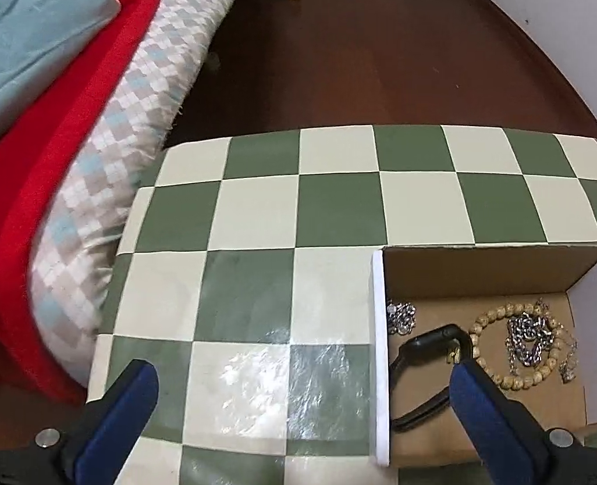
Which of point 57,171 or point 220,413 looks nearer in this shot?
point 220,413

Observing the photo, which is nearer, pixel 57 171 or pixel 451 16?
pixel 57 171

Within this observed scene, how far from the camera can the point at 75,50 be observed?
47.1 centimetres

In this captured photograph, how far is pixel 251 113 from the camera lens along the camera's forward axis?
1.074 metres

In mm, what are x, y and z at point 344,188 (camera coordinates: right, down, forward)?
(40, -48, 310)

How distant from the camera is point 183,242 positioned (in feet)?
0.986

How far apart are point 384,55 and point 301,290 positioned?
1.232 m

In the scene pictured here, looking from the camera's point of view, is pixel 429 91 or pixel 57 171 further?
pixel 429 91

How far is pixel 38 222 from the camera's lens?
29.4 centimetres

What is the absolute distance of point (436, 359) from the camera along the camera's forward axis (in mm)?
223

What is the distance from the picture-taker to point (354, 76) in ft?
3.700

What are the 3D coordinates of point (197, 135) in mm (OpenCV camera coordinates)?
(-315, -337, 1053)

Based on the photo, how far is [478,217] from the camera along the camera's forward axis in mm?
278

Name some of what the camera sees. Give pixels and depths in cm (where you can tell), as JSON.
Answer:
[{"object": "black band", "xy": [418, 381]}, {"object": "wooden bead bracelet", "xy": [479, 328]}, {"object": "open cardboard box", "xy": [503, 270], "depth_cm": 20.6}, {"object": "bed", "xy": [8, 107]}, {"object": "silver chain", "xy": [529, 337]}]

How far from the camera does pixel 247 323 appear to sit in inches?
10.06

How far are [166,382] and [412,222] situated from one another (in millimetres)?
231

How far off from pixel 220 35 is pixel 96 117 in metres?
1.317

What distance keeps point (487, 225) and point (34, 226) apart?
42.6 cm
